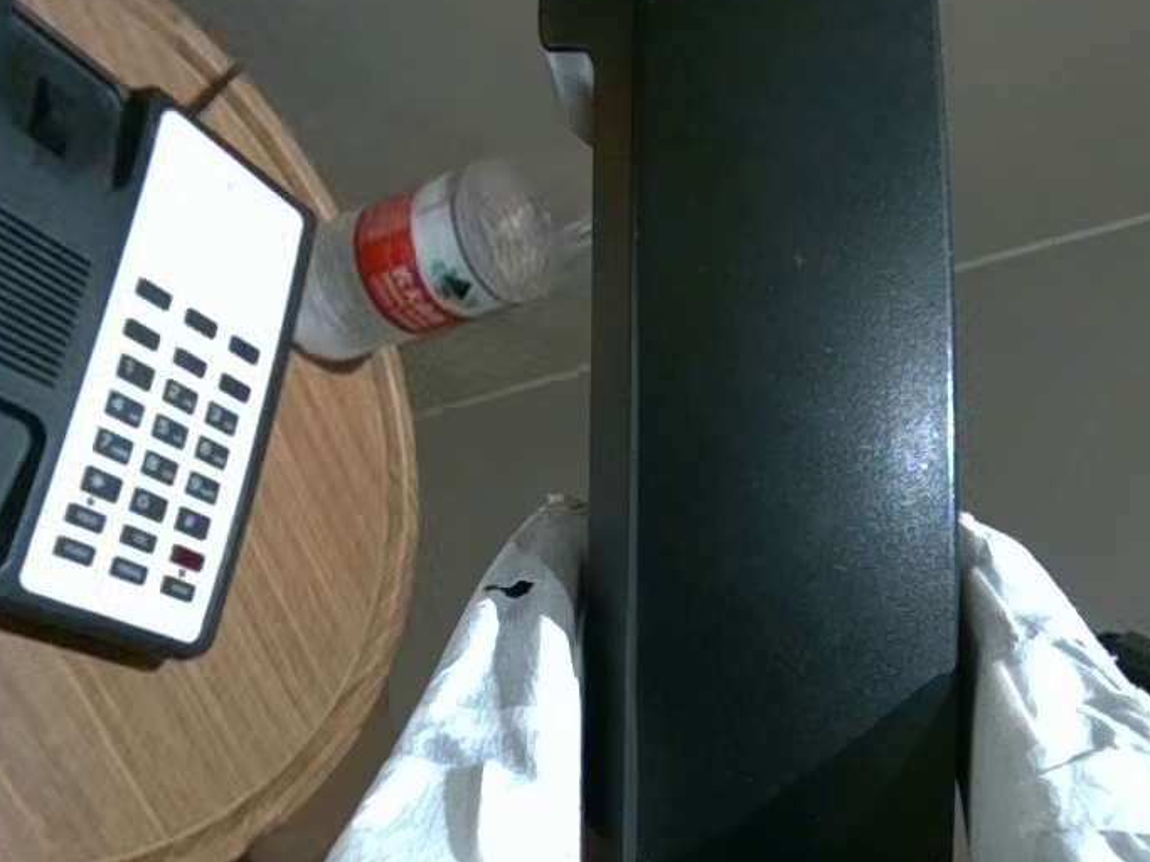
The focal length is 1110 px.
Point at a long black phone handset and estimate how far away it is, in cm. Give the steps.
Location: (778, 484)
Endpoints: (590, 572), (955, 548)
Size in the image = √((955 − 590)² + (572 − 548)²) = 366 px
Physical size ≈ 3.1 cm
Distance from the camera = focal length × physical size / size in the image = 1110 × 3.1 / 366 = 9.4 cm
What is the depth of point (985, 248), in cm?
103.3
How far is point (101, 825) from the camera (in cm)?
42.3
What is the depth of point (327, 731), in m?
0.535
